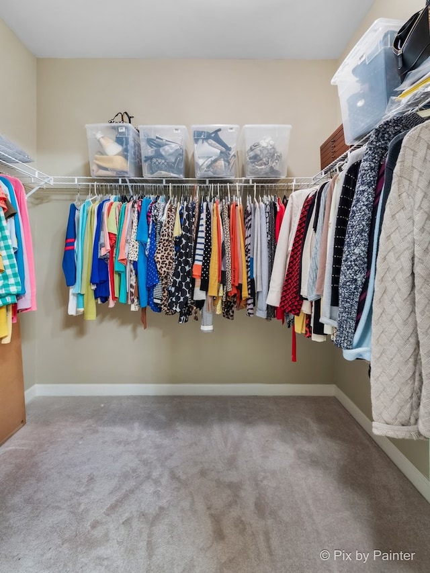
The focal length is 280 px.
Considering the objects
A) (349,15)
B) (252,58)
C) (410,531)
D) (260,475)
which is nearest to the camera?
(410,531)

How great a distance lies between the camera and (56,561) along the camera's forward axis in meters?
1.09

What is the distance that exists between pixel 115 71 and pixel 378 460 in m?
3.41

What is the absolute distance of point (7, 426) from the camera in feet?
6.08

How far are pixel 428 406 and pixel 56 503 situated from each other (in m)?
1.63

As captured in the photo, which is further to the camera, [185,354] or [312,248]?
[185,354]

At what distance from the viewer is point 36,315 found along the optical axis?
2441 millimetres

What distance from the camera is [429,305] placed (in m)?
0.67

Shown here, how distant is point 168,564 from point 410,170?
156cm

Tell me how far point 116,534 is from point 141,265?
142 cm

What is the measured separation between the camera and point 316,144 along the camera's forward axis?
2395 mm

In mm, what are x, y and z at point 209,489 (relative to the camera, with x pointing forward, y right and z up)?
(1433, -26, -1033)

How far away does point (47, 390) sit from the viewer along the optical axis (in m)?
2.46

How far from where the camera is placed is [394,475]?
1527 mm

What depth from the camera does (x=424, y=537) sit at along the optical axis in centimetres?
118

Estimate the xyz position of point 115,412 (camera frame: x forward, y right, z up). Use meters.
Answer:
(2.20, -0.78, -0.98)

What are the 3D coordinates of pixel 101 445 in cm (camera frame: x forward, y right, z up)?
(180, -72, -101)

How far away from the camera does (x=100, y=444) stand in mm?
1804

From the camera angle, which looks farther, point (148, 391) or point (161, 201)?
point (148, 391)

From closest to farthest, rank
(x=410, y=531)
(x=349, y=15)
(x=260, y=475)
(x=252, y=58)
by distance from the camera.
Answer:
(x=410, y=531) → (x=260, y=475) → (x=349, y=15) → (x=252, y=58)

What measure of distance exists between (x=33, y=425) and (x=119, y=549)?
4.21 ft

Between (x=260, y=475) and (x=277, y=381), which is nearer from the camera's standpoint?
(x=260, y=475)

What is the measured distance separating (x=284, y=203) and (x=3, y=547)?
7.59 ft
